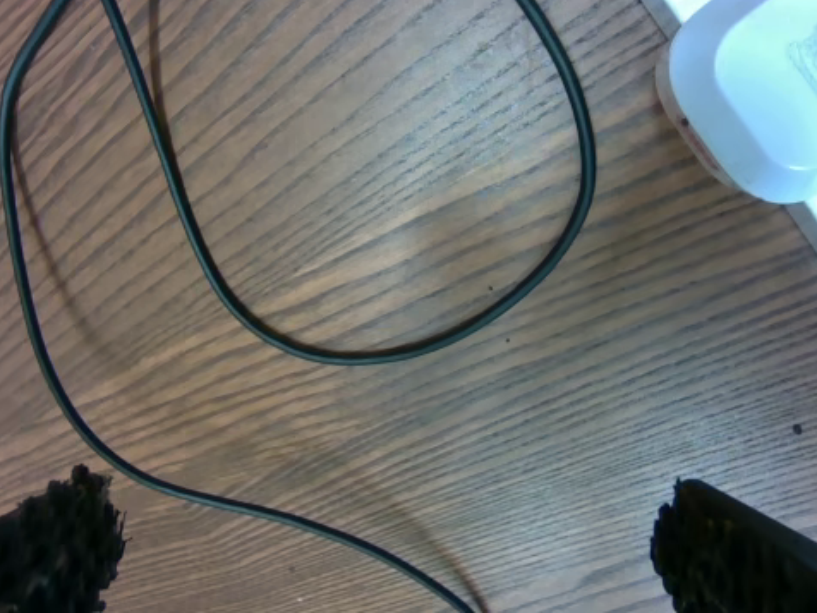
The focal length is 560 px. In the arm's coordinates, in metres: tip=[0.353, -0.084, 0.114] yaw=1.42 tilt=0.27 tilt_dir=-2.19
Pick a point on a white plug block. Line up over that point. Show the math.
White plug block: pixel (774, 98)
Where the gripper would land: (481, 299)
Error right in the picture ≈ 0.066 m
Error up in the picture ≈ 0.068 m
Picture right, in the arm's axes = (cos(yaw), sin(yaw)) = (cos(1.42), sin(1.42)) = (0.150, 0.989)
Picture up, in the arm's axes = (-sin(yaw), cos(yaw)) = (-0.989, 0.150)
Move = error right × picture right + error up × picture up = 0.066 × (0.150, 0.989) + 0.068 × (-0.989, 0.150) = (-0.057, 0.075) m
New position = tip + move = (0.353, -0.084) + (-0.057, 0.075) = (0.296, -0.009) m
Length of the move = √((-0.057)² + 0.075²) = 0.094 m
Lined up already (within 0.02 m)? 0.094 ≥ 0.02, so no
